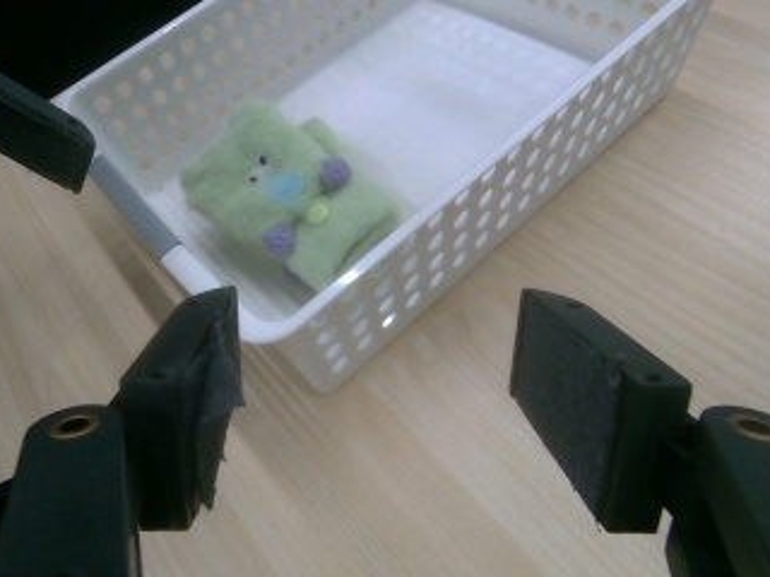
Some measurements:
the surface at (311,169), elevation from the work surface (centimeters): 5.1
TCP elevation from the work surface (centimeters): 13.4
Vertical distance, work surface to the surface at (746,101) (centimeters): 0.0
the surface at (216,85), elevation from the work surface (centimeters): 3.6
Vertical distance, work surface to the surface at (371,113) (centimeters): 0.0
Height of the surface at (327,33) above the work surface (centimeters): 1.9
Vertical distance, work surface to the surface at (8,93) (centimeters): 14.9
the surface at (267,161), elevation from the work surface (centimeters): 4.8
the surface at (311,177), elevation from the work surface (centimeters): 4.9
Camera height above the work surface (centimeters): 23.3
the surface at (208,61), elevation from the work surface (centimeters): 5.1
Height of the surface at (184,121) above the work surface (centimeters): 2.9
